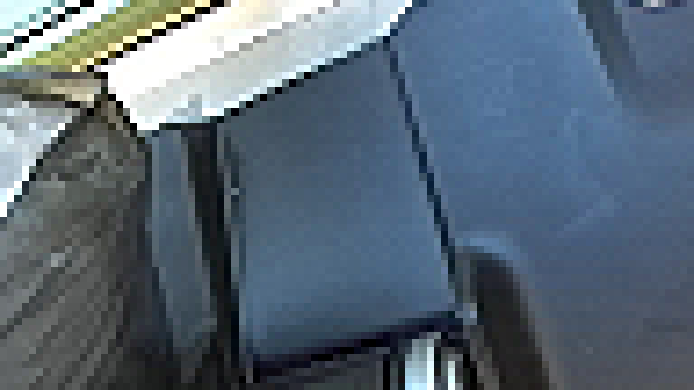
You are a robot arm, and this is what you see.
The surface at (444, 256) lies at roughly 44.4 centimeters from the camera.
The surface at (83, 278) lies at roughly 25.6 centimeters from the camera.
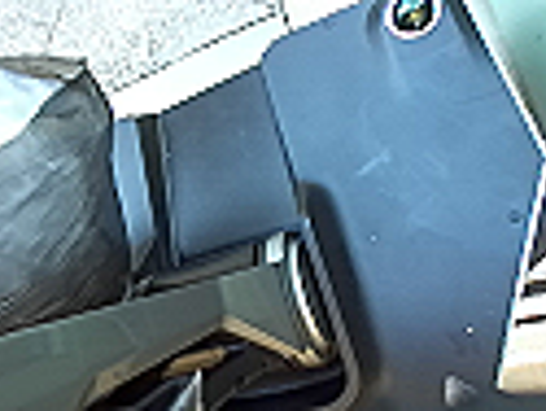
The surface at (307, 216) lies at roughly 39.9 centimeters from the camera.
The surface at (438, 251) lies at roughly 36.8 centimeters from the camera.
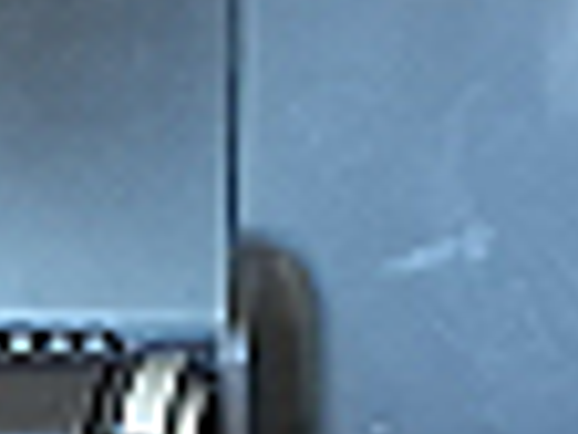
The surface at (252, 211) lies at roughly 42.7 centimeters from the camera.
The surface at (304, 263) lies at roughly 41.5 centimeters from the camera.
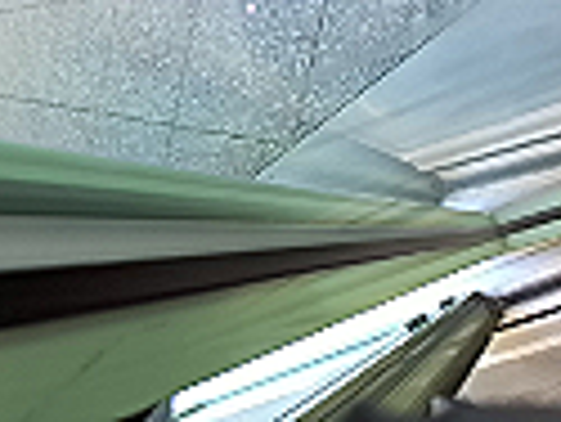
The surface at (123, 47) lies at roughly 124.3 centimeters from the camera.
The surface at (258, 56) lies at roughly 103.5 centimeters from the camera.
